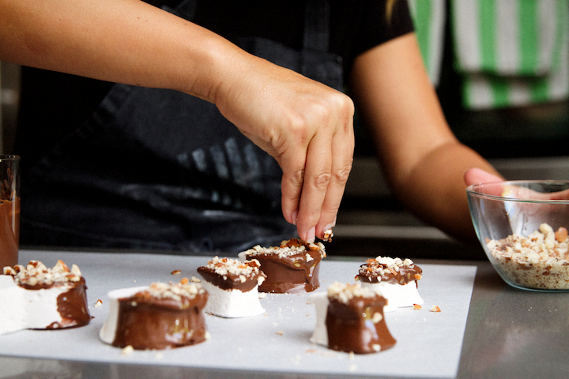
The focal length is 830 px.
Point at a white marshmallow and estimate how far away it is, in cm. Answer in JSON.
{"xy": [231, 302], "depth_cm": 53.6}
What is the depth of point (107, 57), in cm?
57.3
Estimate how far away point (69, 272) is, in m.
0.519
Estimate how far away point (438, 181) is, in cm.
80.0
